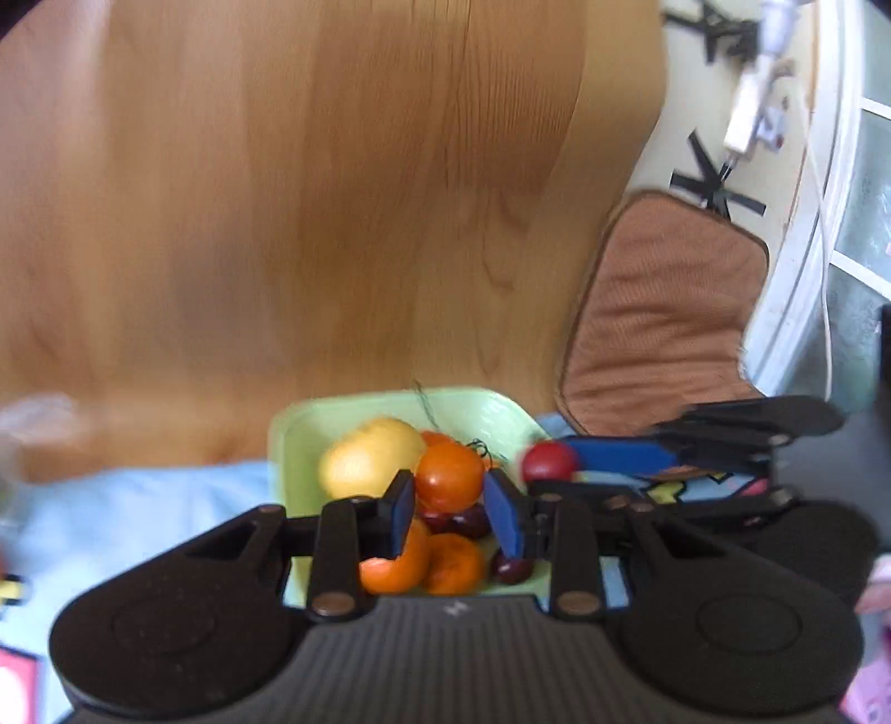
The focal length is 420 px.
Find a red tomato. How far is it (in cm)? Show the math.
Pixel: (549, 462)
Opposite edges: (520, 463), (577, 459)
Apparent size = sqrt((577 - 520)**2 + (463 - 459)**2) = 57 px
Physical size ~ 2.7 cm
Depth = focal length * physical size / apparent size = 420 * 2.7 / 57 = 19.9 cm
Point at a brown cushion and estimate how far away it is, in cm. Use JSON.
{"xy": [662, 311], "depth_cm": 41.3}
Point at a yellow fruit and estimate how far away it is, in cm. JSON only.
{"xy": [367, 459], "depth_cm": 22.4}
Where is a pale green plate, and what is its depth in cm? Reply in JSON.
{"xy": [300, 435], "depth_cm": 25.6}
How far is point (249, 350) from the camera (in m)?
0.285
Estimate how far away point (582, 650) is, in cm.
4.9
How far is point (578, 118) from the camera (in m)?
0.252
